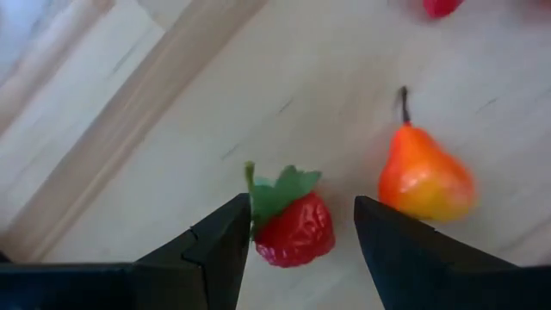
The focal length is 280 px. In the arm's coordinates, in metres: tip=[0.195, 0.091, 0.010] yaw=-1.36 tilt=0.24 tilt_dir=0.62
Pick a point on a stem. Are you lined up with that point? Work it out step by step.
Stem: pixel (406, 117)
Going straight down, the gripper lands at: (303, 206)
Error right in the picture ≈ 0.040 m
Error up in the picture ≈ 0.034 m
Picture right, in the arm's axes = (cos(yaw), sin(yaw)) = (cos(-1.36), sin(-1.36)) = (0.209, -0.978)
Picture up, in the arm's axes = (-sin(yaw), cos(yaw)) = (0.978, 0.209)
Move = error right × picture right + error up × picture up = 0.040 × (0.209, -0.978) + 0.034 × (0.978, 0.209) = (0.042, -0.032) m
New position = tip + move = (0.195, 0.091) + (0.042, -0.032) = (0.237, 0.059) m
Length of the move = √(0.042² + (-0.032)²) = 0.053 m
Lined up (within 0.02 m)? 0.053 ≥ 0.02, so no
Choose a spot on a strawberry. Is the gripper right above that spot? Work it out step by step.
Strawberry: pixel (294, 236)
Going straight down, the gripper lands at: (303, 206)
Error right in the picture ≈ -0.004 m
Error up in the picture ≈ -0.007 m
Picture right, in the arm's axes = (cos(yaw), sin(yaw)) = (cos(-1.36), sin(-1.36)) = (0.209, -0.978)
Picture up, in the arm's axes = (-sin(yaw), cos(yaw)) = (0.978, 0.209)
Move = error right × picture right + error up × picture up = -0.004 × (0.209, -0.978) + (-0.007) × (0.978, 0.209) = (-0.008, 0.002) m
New position = tip + move = (0.195, 0.091) + (-0.008, 0.002) = (0.187, 0.093) m
Length of the move = √((-0.008)² + 0.002²) = 0.008 m
Lined up (within 0.02 m)? 0.008 < 0.02, so yes
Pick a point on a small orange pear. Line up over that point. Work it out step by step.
Small orange pear: pixel (425, 181)
Going straight down, the gripper lands at: (303, 206)
Error right in the picture ≈ 0.039 m
Error up in the picture ≈ 0.013 m
Picture right, in the arm's axes = (cos(yaw), sin(yaw)) = (cos(-1.36), sin(-1.36)) = (0.209, -0.978)
Picture up, in the arm's axes = (-sin(yaw), cos(yaw)) = (0.978, 0.209)
Move = error right × picture right + error up × picture up = 0.039 × (0.209, -0.978) + 0.013 × (0.978, 0.209) = (0.021, -0.035) m
New position = tip + move = (0.195, 0.091) + (0.021, -0.035) = (0.216, 0.056) m
Length of the move = √(0.021² + (-0.035)²) = 0.041 m
Lined up before moving (within 0.02 m)? 0.041 ≥ 0.02, so no
